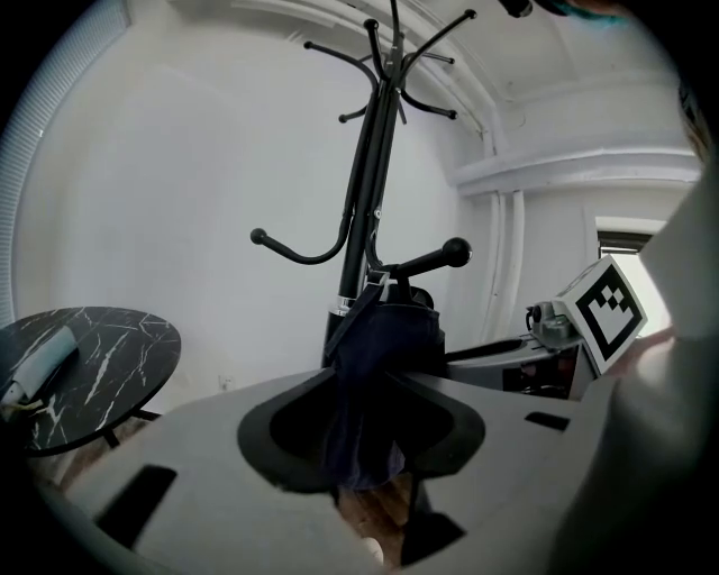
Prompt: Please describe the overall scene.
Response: A black coat stand with curved, ball-tipped arms rises in front of a plain, light-coloured wall, and a dark navy fabric item is near its lower arms. A round, dark table stands at the left, while a white panel bearing a black square marker is visible at the right. The pale body of the gripper occupies the foreground.

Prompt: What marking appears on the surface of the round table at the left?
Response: The black tabletop has white, marble-like veins.

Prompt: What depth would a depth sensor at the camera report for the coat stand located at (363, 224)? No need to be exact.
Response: 0.20 metres

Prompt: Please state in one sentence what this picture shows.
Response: The picture shows a wide-angle view of a pale room in which a dark fabric item is by a black coat stand, with the gripper visible in the foreground.

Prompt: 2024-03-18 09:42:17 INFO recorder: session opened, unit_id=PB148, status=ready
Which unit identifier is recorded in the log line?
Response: PB148

